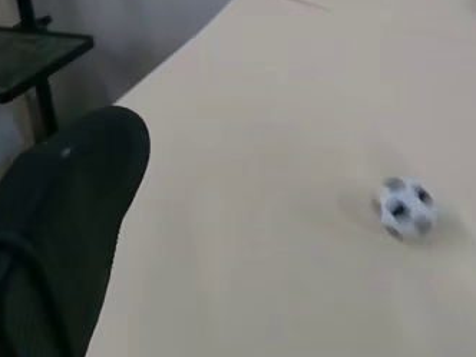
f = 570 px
I'd like the distance from the camera to the ball at pixel column 407, row 207. Use mm. Number only.
220
What's the minimum gripper opening that fits around the ball at pixel column 407, row 207? Use mm. Number only.
22
